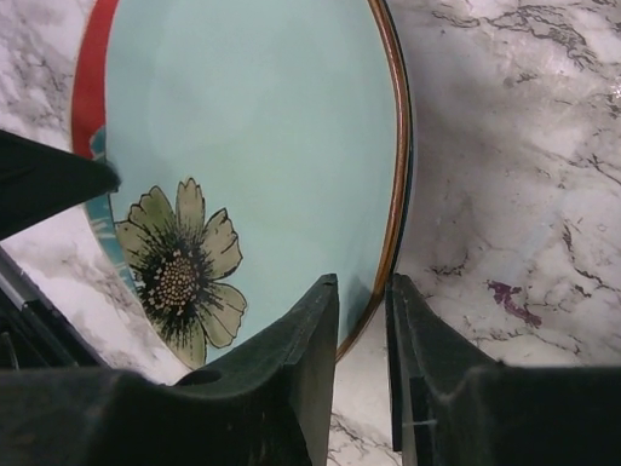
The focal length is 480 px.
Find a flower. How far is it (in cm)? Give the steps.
Position in the image: (178, 254)
Opposite edges: (159, 186), (218, 347)
Size in pixels = sqrt((218 - 159)^2 + (347 - 186)^2) = 171 px
True size: about 8.5 cm
Depth = focal length * true size / size in pixels = 480 * 8.5 / 171 = 23.9 cm
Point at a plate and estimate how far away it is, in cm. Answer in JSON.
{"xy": [242, 97], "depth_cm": 20.4}
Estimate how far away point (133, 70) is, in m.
0.231
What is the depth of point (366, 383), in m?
0.233
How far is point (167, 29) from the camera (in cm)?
21.3
